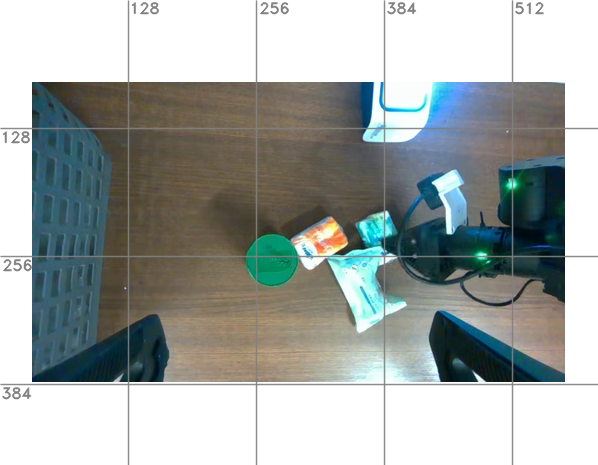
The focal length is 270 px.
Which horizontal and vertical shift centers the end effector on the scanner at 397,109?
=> Go 5.5 inches to the right and 2.4 inches up.
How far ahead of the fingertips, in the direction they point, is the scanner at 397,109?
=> The scanner at 397,109 is 14.1 inches ahead.
